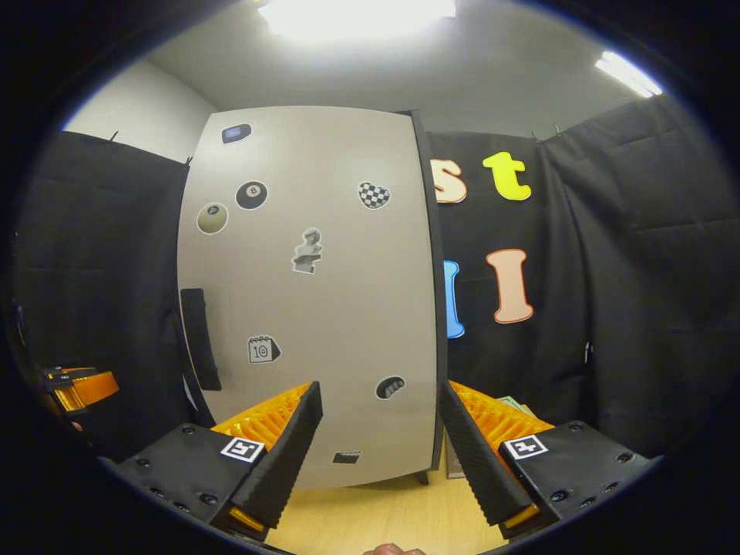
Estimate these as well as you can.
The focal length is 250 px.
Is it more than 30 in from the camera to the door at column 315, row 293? No
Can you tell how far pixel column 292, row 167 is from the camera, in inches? Approx. 11.8 in
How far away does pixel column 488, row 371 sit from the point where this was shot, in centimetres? Approx. 74.8 cm
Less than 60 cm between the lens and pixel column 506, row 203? No
